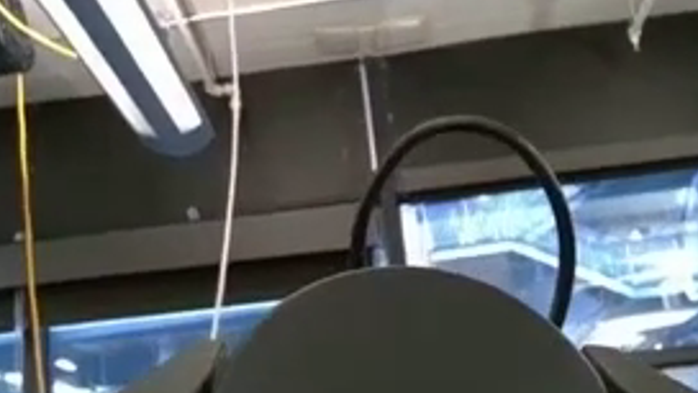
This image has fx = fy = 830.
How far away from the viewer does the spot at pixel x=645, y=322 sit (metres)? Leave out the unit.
3.23

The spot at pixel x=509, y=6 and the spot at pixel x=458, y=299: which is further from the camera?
spot at pixel x=509, y=6

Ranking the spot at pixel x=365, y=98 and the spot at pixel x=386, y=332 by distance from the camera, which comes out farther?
spot at pixel x=365, y=98

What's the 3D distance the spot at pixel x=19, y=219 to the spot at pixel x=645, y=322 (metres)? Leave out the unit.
2.57

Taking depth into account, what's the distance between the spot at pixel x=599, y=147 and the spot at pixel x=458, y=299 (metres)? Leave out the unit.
3.43

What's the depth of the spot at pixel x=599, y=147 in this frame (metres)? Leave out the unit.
3.38

